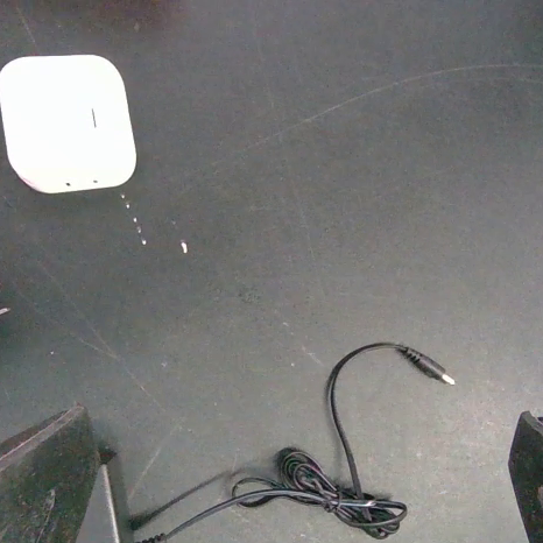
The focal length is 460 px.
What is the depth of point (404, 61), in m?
0.30
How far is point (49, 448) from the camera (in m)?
0.08
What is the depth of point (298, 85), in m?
0.28
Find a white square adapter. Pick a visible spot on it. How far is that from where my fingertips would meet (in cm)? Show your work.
Where the fingertips would meet: at (304, 441), depth ≈ 9.6 cm
White square adapter: at (63, 104), depth ≈ 22.3 cm
Forward = object depth − fingertip depth = 22.3 − 9.6 = 12.7 cm
Right of the fingertips ≈ -11.8 cm
Down from the fingertips ≈ -12.1 cm
Straight-line distance = √(forward² + right² + down²) = √(12.7² + (-11.8)² + (-12.1)²) = 21.1 cm
